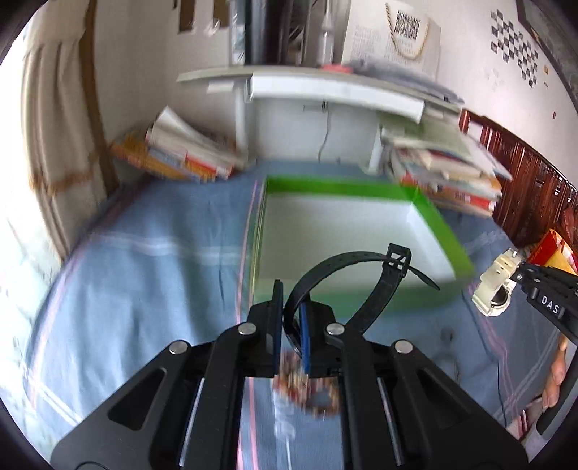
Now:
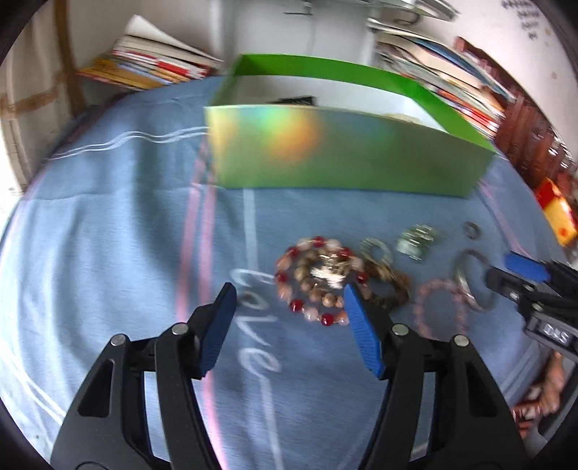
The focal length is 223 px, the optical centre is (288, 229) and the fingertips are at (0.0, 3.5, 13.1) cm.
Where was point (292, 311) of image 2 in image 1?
[305, 407]
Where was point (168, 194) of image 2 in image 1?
[218, 319]
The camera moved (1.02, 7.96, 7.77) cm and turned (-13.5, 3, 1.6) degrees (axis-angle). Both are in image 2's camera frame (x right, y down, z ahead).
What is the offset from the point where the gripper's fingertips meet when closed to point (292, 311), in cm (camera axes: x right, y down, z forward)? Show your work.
In image 1: (305, 407)
Lens distortion: too large to triangulate
Depth by eye ~ 12.5 cm
Right of the camera ~ 0.2 cm
Down from the camera ~ 4.8 cm
Offset = (right, down, depth) - fingertips = (0.2, 4.8, 12.5) - (0.0, 3.5, 13.1) = (0.2, 1.3, -0.6) cm
If I closed now, would that point be between the fingertips? maybe
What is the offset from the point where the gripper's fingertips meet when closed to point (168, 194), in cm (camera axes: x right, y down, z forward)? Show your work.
In image 1: (218, 319)
Lens distortion: too large to triangulate
Depth by eye ~ 16.9 cm
Right of the camera ~ -10.3 cm
Down from the camera ~ -3.0 cm
Offset = (right, down, depth) - fingertips = (-10.3, -3.0, 16.9) - (0.0, 3.5, 13.1) = (-10.3, -6.5, 3.8) cm
If I closed now, would that point be between the fingertips? no
